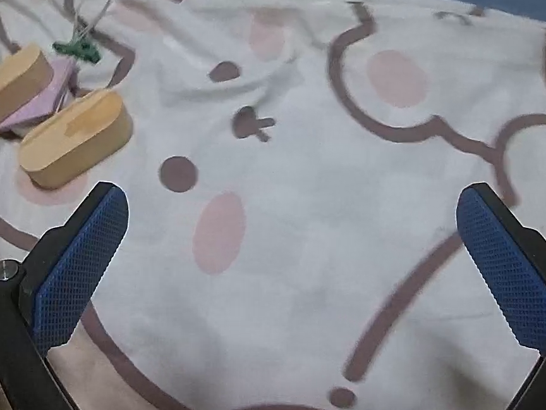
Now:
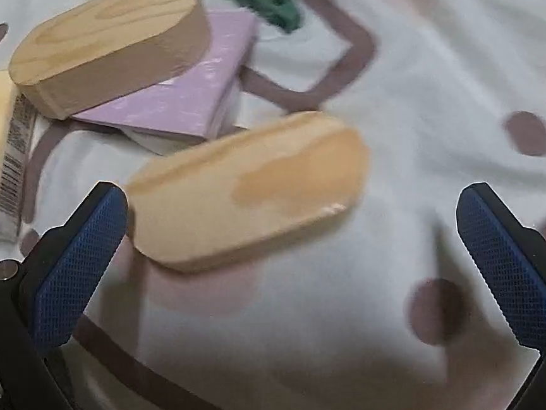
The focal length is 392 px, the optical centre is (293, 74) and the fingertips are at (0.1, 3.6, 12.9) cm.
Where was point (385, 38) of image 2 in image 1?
[137, 49]
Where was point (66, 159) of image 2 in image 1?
out of view
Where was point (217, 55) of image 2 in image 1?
[56, 80]
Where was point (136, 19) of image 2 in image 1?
[16, 67]
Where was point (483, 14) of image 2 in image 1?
[195, 18]
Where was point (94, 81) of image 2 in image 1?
[1, 105]
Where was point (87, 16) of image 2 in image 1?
out of view
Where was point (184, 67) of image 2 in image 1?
[41, 89]
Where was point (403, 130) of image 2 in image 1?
[150, 90]
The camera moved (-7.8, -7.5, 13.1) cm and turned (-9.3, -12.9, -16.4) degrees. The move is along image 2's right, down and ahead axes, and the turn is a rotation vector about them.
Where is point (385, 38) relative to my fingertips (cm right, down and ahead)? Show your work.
Same point in image 1: (137, 49)
Lens distortion: too large to triangulate
Depth: about 16.9 cm
Right of the camera = (x - centre x) * depth / focal length = (385 - 293) * 16.9 / 392 = 4.0 cm
Down from the camera = (y - centre y) * depth / focal length = (38 - 74) * 16.9 / 392 = -1.6 cm
Offset = (right, down, depth) - fingertips = (4.0, -1.6, 16.9) - (0.1, 3.6, 12.9) = (3.9, -5.2, 4.0) cm
If I closed now, would that point be between the fingertips? no
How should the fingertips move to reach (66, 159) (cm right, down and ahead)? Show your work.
Same point in image 1: out of view, so can't triangulate
Depth: about 14.4 cm
Right of the camera: about -9.7 cm
Down from the camera: about 3.6 cm
Offset = (right, down, depth) - fingertips = (-9.7, 3.6, 14.4) - (0.1, 3.6, 12.9) = (-9.8, 0.0, 1.5) cm
If I closed now, would that point be between the fingertips? no
